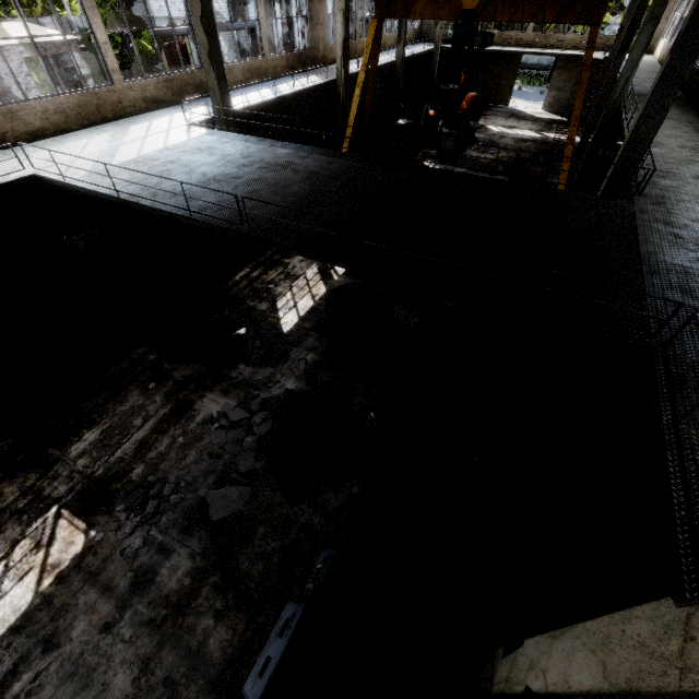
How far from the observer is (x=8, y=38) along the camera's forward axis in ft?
30.1

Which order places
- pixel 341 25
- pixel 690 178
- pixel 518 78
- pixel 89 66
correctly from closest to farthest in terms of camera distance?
1. pixel 690 178
2. pixel 341 25
3. pixel 89 66
4. pixel 518 78

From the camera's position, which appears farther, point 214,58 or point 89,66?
point 89,66

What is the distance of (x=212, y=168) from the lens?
8.82 m

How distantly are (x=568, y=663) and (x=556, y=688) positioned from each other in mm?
253

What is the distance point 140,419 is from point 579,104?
19357 millimetres

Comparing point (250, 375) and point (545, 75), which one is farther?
point (545, 75)

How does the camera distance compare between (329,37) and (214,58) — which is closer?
(214,58)

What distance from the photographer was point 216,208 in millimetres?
7227

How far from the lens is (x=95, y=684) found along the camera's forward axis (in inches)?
204

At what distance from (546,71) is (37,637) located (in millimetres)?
64768

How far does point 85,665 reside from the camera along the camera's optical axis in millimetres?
5324

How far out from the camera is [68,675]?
17.2 ft

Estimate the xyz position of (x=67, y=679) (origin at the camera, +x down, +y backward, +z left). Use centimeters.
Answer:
(493, -521, 421)

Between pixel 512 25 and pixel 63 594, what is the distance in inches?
2222

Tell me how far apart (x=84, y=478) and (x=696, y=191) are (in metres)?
14.9

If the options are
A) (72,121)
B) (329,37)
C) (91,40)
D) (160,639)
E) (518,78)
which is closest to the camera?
(160,639)

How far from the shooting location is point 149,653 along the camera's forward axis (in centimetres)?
543

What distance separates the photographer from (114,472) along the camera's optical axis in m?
7.46

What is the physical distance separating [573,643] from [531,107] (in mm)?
42415

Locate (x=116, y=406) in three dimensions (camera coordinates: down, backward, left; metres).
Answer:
(1.42, -8.63, 5.76)

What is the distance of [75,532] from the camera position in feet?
21.8

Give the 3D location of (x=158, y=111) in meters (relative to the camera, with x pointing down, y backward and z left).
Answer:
(-8.77, -12.91, 7.04)
